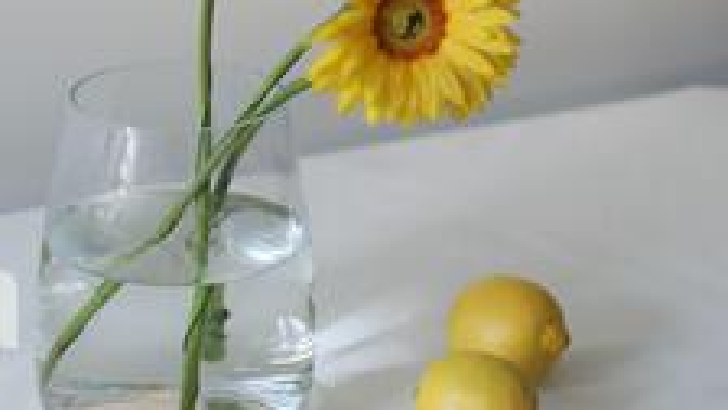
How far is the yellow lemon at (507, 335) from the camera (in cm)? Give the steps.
Edge pixels: (452, 301), (568, 347)
True size ≈ 7.6 cm
Size in the image = √((568 - 452)² + (347 - 301)²) = 125 px
Focal length ≈ 1920 px
Distance from the camera = focal length · true size / size in the image = 1920 · 7.6 / 125 = 116.7 cm
